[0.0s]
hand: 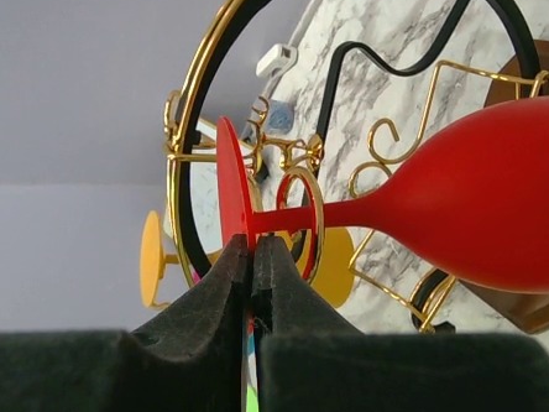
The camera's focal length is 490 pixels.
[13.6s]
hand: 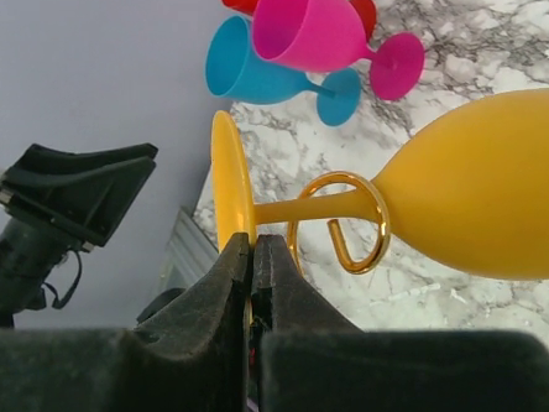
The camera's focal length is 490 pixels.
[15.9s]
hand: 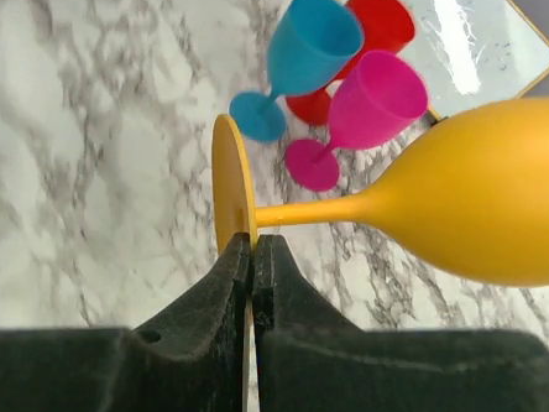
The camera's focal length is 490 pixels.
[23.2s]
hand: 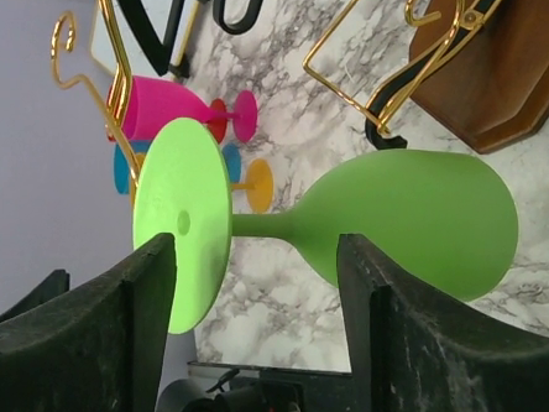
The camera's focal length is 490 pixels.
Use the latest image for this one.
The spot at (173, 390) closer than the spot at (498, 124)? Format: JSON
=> {"answer": false}
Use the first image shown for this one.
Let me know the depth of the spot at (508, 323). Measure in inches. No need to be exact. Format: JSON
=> {"answer_in": 16}
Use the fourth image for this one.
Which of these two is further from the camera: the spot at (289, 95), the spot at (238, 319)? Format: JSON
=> {"answer": "spot at (238, 319)"}
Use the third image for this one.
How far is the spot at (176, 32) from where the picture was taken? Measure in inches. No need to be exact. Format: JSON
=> {"answer_in": 23}
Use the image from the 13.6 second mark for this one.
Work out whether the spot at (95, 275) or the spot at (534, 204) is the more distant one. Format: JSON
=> {"answer": "spot at (95, 275)"}
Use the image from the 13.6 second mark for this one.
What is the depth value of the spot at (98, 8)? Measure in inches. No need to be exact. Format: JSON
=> {"answer_in": 26}
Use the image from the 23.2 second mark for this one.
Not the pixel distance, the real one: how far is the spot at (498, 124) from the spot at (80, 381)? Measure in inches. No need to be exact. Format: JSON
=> {"answer_in": 13}
